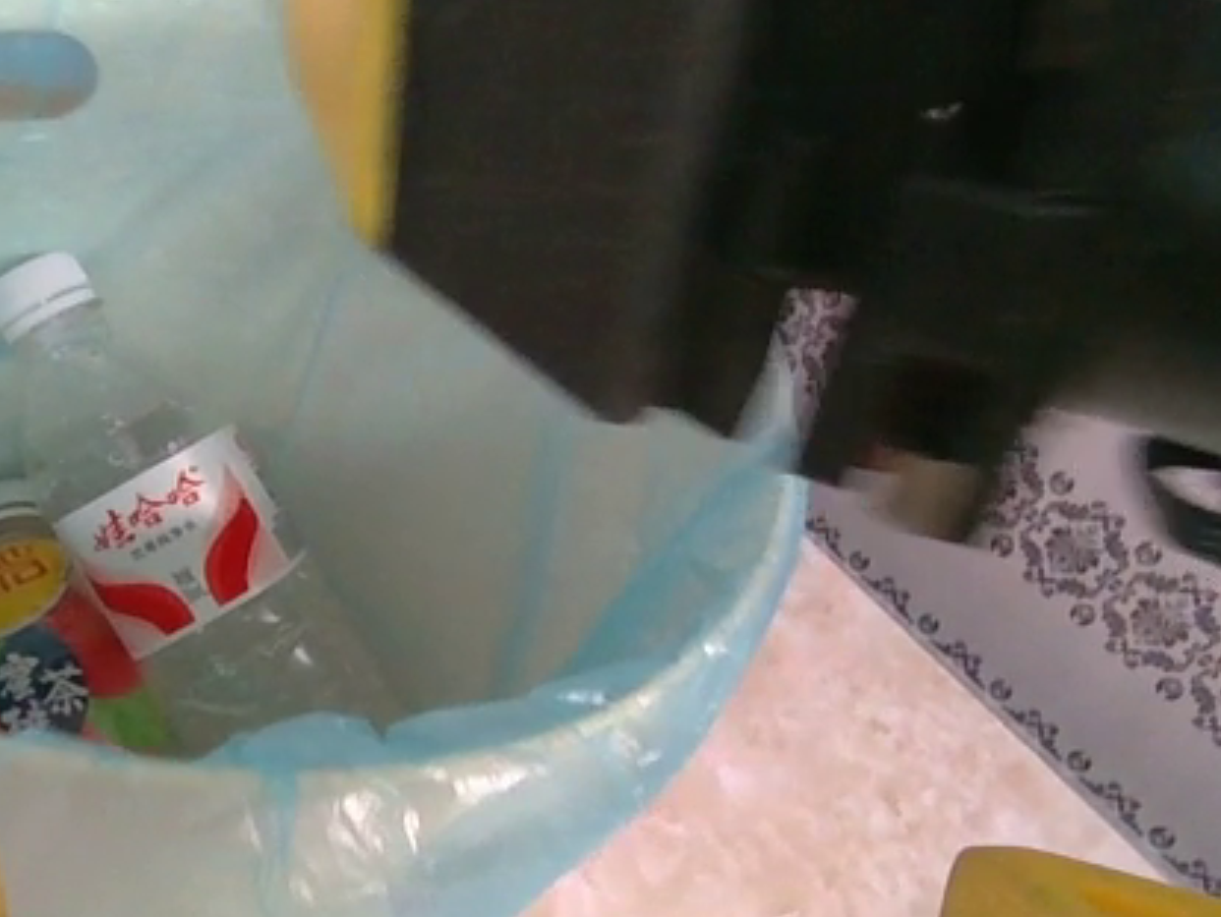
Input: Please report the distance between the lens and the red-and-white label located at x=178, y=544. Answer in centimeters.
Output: Roughly 34.7 cm.
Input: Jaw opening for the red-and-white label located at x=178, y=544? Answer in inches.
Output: 2.3 in
